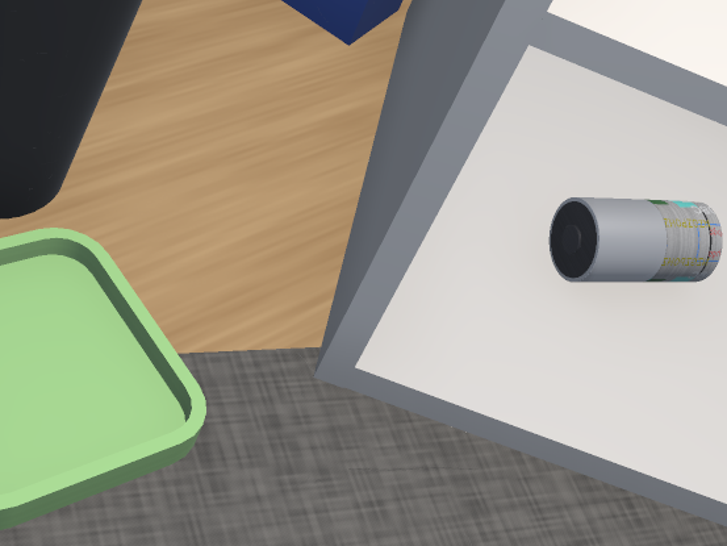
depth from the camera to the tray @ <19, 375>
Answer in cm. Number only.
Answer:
39.0
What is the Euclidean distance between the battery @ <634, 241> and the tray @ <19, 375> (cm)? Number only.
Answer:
23.2
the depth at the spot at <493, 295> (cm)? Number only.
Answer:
47.8
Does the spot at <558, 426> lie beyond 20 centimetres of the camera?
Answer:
Yes.
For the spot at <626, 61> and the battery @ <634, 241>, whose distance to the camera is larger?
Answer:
battery @ <634, 241>
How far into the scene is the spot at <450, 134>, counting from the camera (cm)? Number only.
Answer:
35.8
